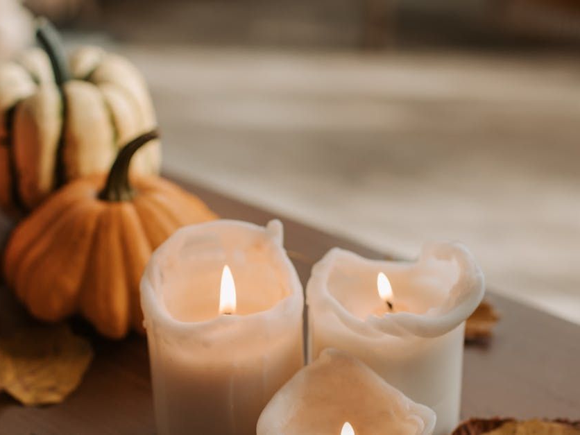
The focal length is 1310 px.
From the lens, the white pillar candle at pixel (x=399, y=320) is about 54.4 centimetres away.
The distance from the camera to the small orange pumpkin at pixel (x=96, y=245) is 68.0 centimetres.
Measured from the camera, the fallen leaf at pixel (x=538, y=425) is 60.1 centimetres away.
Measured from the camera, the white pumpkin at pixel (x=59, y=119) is 75.8 centimetres away.
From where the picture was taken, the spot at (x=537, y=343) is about 68.5 centimetres away.
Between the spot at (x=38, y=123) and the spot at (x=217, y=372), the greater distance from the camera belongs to the spot at (x=38, y=123).
